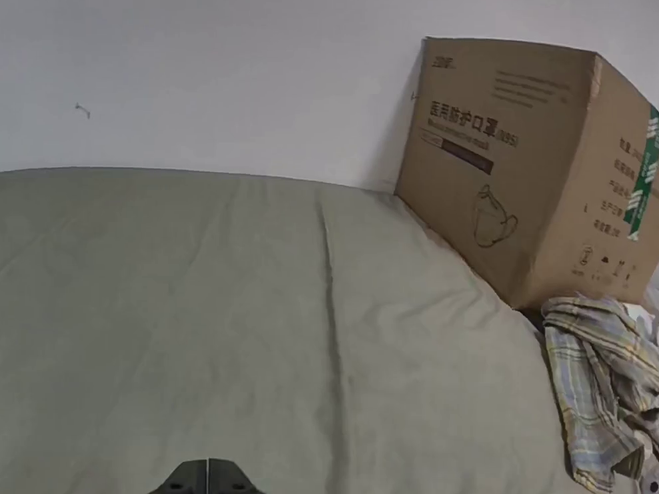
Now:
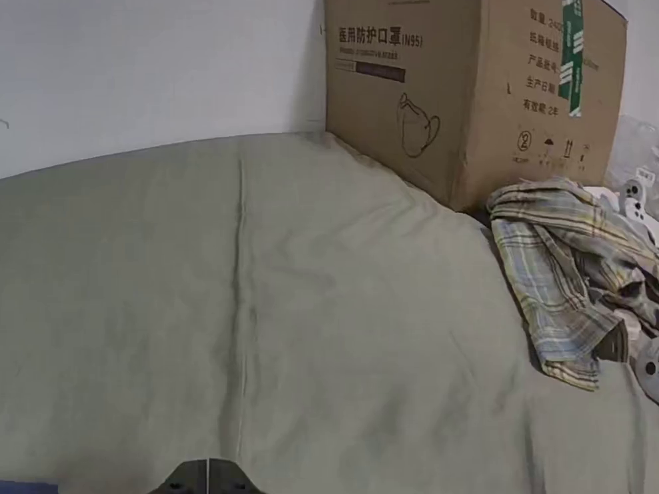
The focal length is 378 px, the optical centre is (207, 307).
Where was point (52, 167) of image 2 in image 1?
[124, 168]
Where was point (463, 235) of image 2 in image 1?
[519, 336]
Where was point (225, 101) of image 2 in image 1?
[307, 145]
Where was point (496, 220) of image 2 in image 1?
[550, 327]
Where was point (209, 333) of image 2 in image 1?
[312, 396]
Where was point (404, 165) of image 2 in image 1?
[470, 252]
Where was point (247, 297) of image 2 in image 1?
[344, 366]
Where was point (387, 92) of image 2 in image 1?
[469, 177]
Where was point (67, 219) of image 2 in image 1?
[150, 234]
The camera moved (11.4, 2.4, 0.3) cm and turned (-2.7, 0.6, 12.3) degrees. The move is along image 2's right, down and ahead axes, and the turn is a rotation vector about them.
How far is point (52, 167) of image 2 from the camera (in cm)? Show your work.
In image 1: (124, 168)
Lens distortion: too large to triangulate
Depth by eye: about 95.3 cm
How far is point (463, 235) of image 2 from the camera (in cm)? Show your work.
In image 1: (519, 336)
Lens distortion: too large to triangulate
Depth by eye: about 48.0 cm
